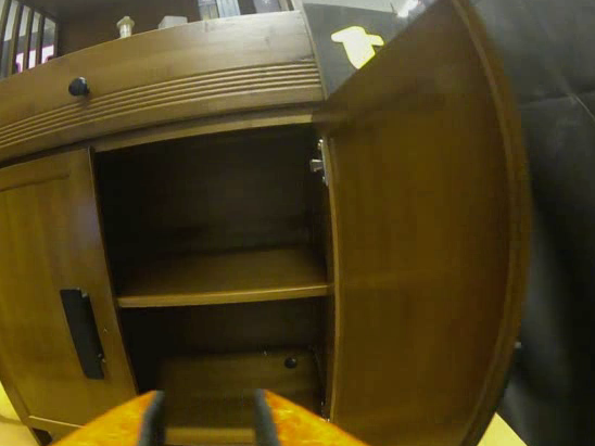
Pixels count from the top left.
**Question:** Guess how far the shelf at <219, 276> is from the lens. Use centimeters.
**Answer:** Around 48.7 centimeters.

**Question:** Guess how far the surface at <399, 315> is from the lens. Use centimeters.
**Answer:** Around 22.7 centimeters.

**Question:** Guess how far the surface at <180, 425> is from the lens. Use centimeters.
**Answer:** Around 48.5 centimeters.

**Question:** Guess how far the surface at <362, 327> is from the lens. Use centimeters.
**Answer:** Around 30.9 centimeters.

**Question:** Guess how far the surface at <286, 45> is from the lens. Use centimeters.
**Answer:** Around 35.9 centimeters.

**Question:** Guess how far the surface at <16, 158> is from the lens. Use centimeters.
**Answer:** Around 33.8 centimeters.

